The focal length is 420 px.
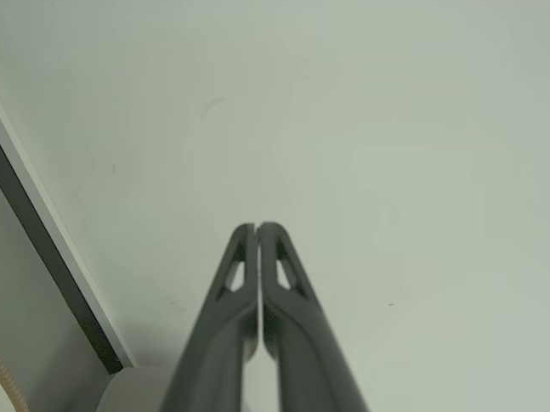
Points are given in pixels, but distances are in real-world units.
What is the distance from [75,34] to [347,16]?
1.136ft

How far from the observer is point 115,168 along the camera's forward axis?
2.040ft

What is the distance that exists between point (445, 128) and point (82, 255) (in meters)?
0.628

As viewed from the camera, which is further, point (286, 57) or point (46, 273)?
point (46, 273)

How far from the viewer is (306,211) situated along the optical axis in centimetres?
65.0

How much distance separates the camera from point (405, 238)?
2.205 feet

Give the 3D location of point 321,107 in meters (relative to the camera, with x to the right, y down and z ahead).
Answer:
(0.062, -0.133, 0.560)

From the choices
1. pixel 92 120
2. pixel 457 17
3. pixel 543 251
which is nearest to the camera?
pixel 457 17

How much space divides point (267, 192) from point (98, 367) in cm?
55.7

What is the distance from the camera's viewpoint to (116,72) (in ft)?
1.775

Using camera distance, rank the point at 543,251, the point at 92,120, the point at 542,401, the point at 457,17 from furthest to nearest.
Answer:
the point at 542,401 > the point at 543,251 > the point at 92,120 > the point at 457,17

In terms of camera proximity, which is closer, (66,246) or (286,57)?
(286,57)

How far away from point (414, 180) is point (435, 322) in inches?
11.97

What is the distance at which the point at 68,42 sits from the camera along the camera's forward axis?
52.2 cm

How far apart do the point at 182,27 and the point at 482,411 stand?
94.5 centimetres

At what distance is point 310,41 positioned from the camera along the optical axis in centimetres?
51.5

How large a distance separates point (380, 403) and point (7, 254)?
791mm

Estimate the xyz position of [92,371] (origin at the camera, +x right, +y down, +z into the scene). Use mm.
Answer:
(-379, 344, 831)

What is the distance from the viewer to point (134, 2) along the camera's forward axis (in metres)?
0.493

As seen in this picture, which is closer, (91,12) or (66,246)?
(91,12)

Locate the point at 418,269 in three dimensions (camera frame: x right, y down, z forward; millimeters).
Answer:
(239, 106, 706)

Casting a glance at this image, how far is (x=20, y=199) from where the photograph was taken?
65.4 cm

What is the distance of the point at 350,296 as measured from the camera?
0.743 meters
